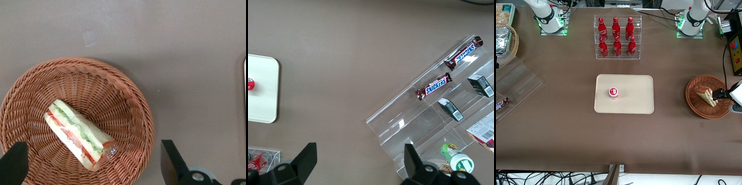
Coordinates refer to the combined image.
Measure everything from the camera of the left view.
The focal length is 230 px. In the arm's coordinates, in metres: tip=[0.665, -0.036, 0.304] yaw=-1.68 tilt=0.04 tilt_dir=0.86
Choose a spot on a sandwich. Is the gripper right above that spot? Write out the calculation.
Sandwich: at (77, 133)
Going straight down, the gripper lands at: (107, 71)
Gap right in the picture ≈ -0.051 m
Gap up in the picture ≈ -0.104 m
Picture right, in the arm's axes = (cos(yaw), sin(yaw)) = (cos(-1.68), sin(-1.68)) = (-0.109, -0.994)
Picture up, in the arm's axes = (-sin(yaw), cos(yaw)) = (0.994, -0.109)
Move = gap right · picture right + gap up · picture up = -0.051 · (-0.109, -0.994) + (-0.104) · (0.994, -0.109) = (-0.098, 0.062) m
Target = tip + move = (0.665, -0.036) + (-0.098, 0.062) = (0.567, 0.026) m
Length of the move = √((-0.098)² + 0.062²) = 0.116 m
Lined up (within 0.02 m)? 0.116 ≥ 0.02, so no
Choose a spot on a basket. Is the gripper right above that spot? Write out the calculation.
Basket: at (32, 92)
Going straight down, the gripper lands at: (107, 71)
Gap right in the picture ≈ -0.156 m
Gap up in the picture ≈ -0.052 m
Picture right, in the arm's axes = (cos(yaw), sin(yaw)) = (cos(-1.68), sin(-1.68)) = (-0.109, -0.994)
Picture up, in the arm's axes = (-sin(yaw), cos(yaw)) = (0.994, -0.109)
Move = gap right · picture right + gap up · picture up = -0.156 · (-0.109, -0.994) + (-0.052) · (0.994, -0.109) = (-0.035, 0.161) m
Target = tip + move = (0.665, -0.036) + (-0.035, 0.161) = (0.630, 0.125) m
Length of the move = √((-0.035)² + 0.161²) = 0.165 m
Lined up (within 0.02 m)? 0.165 ≥ 0.02, so no
